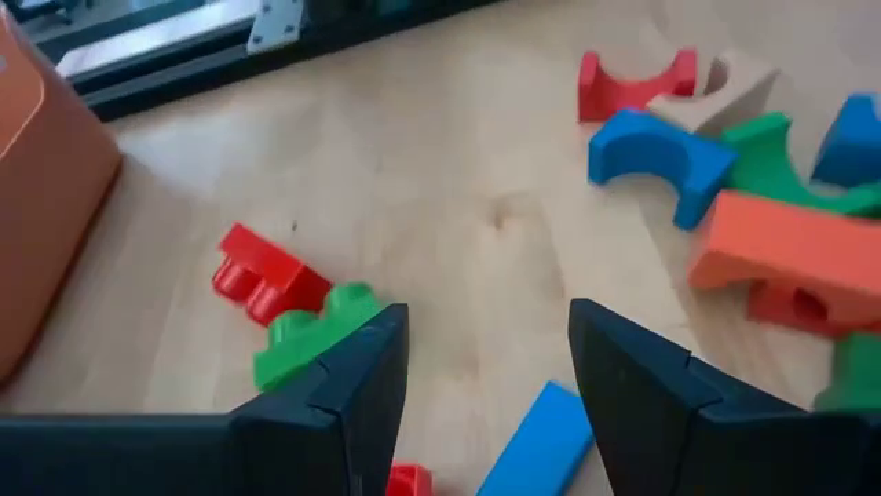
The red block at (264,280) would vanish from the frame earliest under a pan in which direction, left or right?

Right

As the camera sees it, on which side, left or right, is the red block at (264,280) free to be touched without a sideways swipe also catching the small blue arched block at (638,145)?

Left

